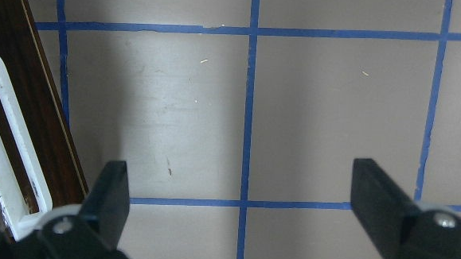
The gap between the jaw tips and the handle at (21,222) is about 27 cm.
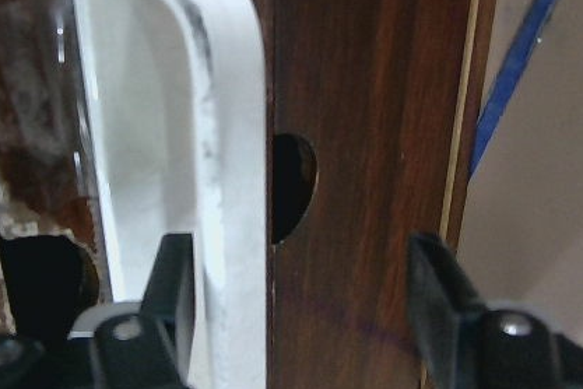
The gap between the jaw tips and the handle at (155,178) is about 4 cm.
